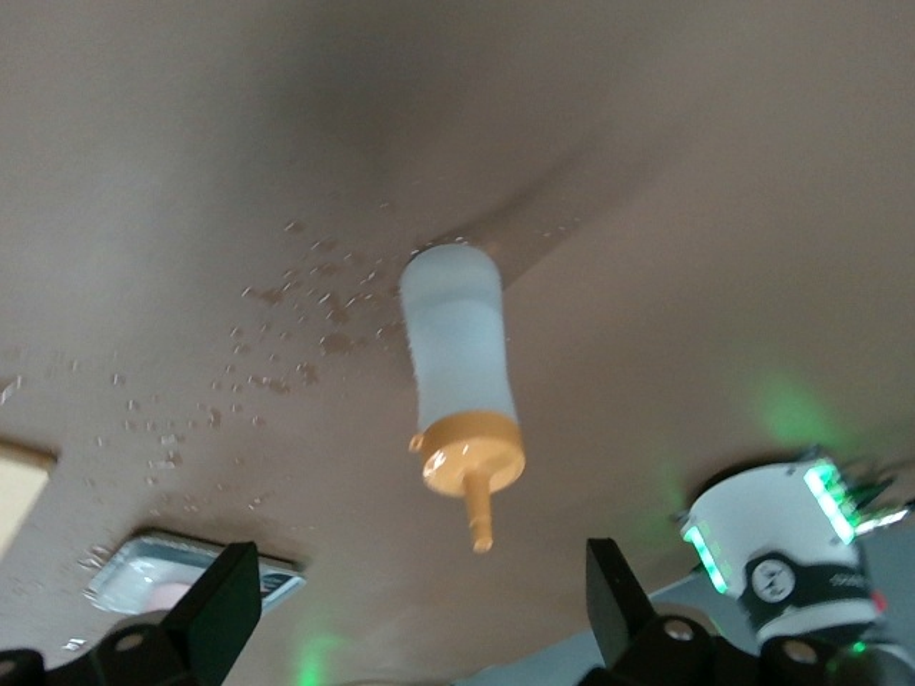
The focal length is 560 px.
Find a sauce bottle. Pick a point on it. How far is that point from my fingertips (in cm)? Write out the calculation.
Where the fingertips would meet: pixel (424, 546), depth ≈ 16.4 cm
Sauce bottle: pixel (458, 370), depth ≈ 30.9 cm
Forward = object depth - fingertip depth = 30.9 - 16.4 = 14.5 cm
Right of the fingertips ≈ 0.9 cm
Down from the fingertips ≈ -4.6 cm
Straight-line distance = √(forward² + right² + down²) = √(14.5² + 0.9² + (-4.6)²) = 15.2 cm
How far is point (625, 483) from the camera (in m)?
0.624
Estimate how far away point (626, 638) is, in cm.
11.3
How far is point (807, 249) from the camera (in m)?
0.407
